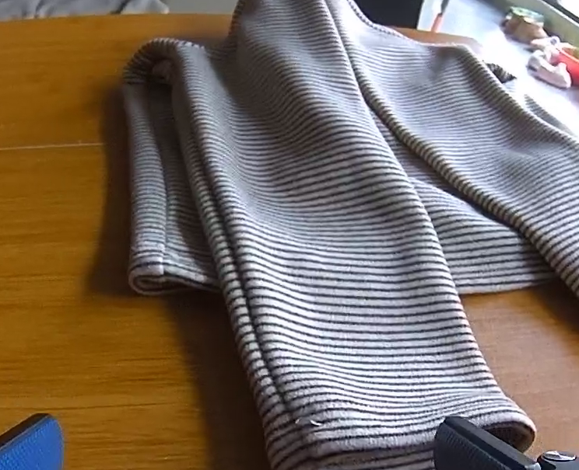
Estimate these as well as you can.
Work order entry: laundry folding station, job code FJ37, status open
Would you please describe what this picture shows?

A striped long-sleeved garment lies loosely spread on a brown wooden surface, with parts of a gripper visible at the bottom edge and some blurry items in the background.

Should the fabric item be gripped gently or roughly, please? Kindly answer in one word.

Gently

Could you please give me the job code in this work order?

The job code is FJ37.

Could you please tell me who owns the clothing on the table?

I'm afraid the photo can't show who owns it.

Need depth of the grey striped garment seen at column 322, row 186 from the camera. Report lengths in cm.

about 27 cm

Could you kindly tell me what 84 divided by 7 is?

84 divided by 7 is 12.

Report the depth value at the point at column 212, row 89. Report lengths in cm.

about 32 cm

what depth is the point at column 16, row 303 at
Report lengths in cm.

about 21 cm

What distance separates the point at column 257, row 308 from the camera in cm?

about 20 cm

